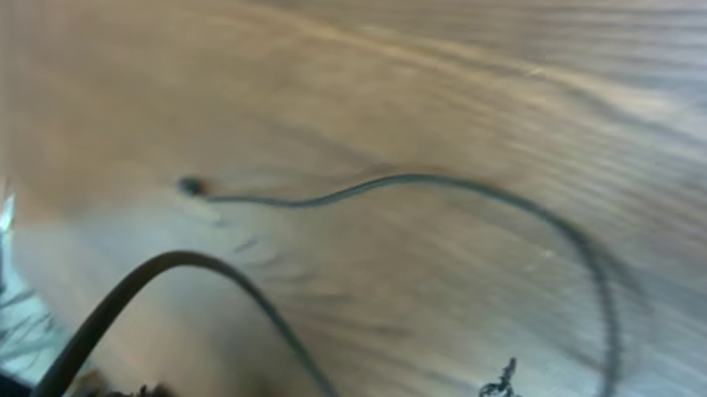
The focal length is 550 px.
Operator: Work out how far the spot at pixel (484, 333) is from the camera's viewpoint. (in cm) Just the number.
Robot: 29.7
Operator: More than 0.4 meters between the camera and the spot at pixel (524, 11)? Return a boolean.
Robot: false
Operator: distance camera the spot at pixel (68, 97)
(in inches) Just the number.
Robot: 23.3
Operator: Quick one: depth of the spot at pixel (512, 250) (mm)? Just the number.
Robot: 283
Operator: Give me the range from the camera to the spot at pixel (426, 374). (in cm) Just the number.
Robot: 32.2
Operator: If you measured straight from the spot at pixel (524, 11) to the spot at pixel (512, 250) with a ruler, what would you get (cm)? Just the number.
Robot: 11.6
